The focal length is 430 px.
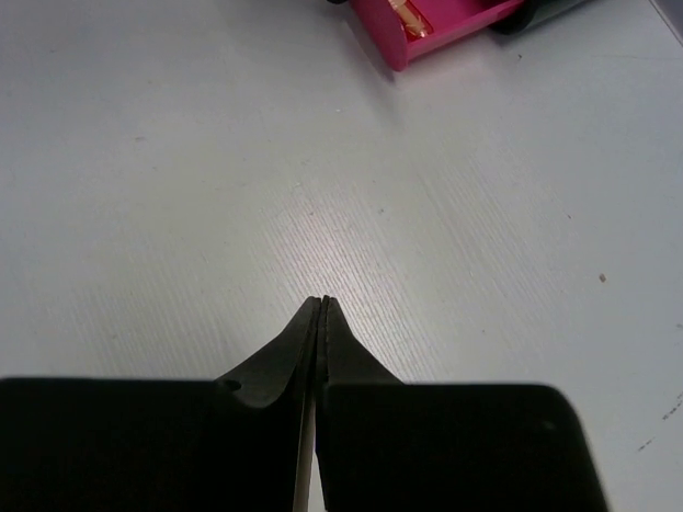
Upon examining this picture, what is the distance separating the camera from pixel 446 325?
31.5 centimetres

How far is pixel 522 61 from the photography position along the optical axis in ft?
1.262

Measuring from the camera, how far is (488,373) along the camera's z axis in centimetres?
31.0

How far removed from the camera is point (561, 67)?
1.277 ft

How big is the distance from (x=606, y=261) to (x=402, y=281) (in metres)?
0.174

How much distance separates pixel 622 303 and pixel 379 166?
8.75 inches

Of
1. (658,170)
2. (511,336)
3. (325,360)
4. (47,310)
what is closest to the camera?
(325,360)

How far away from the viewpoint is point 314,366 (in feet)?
0.302

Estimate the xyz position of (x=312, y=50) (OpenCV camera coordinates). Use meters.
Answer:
(-0.024, -0.170, 0.357)

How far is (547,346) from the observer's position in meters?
0.322

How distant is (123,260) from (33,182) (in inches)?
3.39

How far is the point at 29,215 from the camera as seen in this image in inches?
11.51

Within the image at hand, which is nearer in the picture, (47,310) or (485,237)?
(47,310)

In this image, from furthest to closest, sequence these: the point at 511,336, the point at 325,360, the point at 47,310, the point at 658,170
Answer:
the point at 658,170 → the point at 511,336 → the point at 47,310 → the point at 325,360

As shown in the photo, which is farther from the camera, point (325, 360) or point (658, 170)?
point (658, 170)

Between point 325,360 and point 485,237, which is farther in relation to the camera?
point 485,237

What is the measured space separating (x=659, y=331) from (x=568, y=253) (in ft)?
0.310

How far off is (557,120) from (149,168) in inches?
13.36

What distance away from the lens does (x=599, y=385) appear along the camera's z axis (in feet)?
1.050

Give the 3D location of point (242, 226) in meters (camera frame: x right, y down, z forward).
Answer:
(-0.072, -0.021, 0.312)

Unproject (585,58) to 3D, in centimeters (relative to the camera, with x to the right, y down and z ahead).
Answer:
(22.6, -18.3, 39.6)

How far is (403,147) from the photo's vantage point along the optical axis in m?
0.346

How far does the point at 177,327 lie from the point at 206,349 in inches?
0.98
